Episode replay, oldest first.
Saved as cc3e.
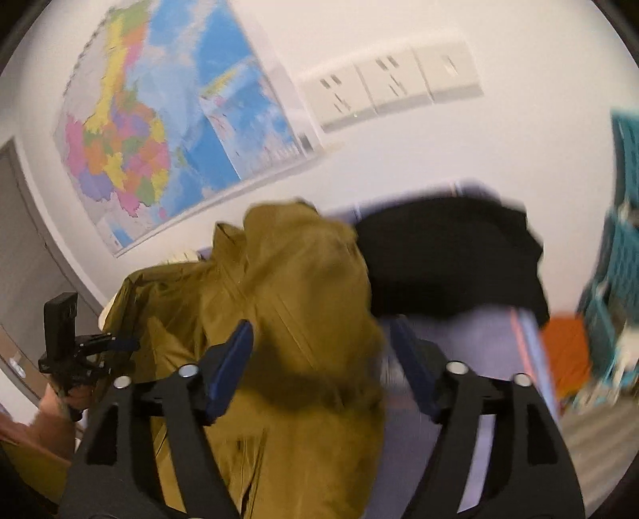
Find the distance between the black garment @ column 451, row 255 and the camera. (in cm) 24.1
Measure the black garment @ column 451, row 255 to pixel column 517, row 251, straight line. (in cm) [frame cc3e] 9.4
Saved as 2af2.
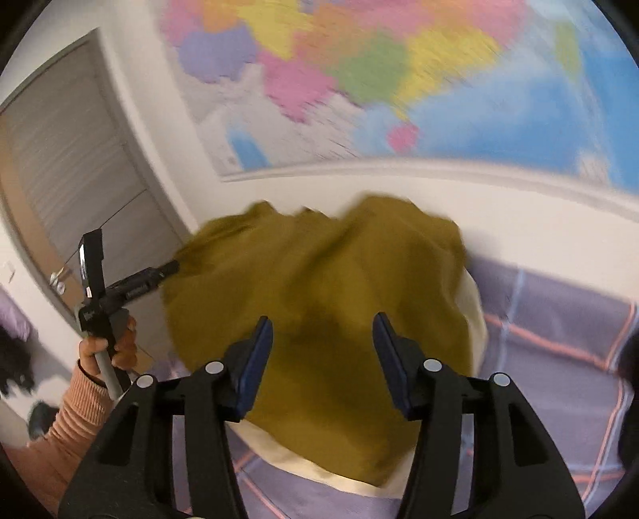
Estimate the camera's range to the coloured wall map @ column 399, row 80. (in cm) 15.9
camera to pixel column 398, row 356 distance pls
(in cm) 8.1
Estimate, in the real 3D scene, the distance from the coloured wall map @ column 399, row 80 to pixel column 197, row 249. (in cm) 38.0
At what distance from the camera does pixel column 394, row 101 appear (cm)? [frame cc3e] 28.4
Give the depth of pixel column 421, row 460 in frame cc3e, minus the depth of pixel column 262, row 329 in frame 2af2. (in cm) 2.4
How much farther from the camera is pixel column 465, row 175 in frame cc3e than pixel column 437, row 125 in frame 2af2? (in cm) 14.6
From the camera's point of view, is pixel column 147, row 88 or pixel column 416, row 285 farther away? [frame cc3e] pixel column 147, row 88
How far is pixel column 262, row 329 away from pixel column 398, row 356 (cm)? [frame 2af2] 5.7
